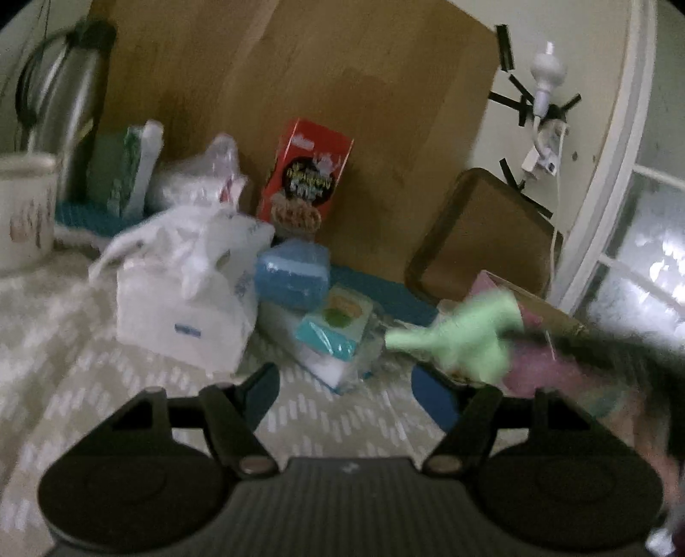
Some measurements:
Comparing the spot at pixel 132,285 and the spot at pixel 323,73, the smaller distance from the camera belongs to the spot at pixel 132,285.
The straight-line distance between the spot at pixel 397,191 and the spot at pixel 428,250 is 12cm.
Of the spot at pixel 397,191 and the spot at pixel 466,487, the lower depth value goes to the spot at pixel 466,487.
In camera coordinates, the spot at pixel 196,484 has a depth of 5cm.
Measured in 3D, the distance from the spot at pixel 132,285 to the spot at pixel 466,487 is 17cm.
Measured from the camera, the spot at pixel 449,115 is 46cm away.
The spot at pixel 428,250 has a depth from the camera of 56cm.
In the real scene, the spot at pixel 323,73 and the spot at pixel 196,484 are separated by 50cm, point to point.
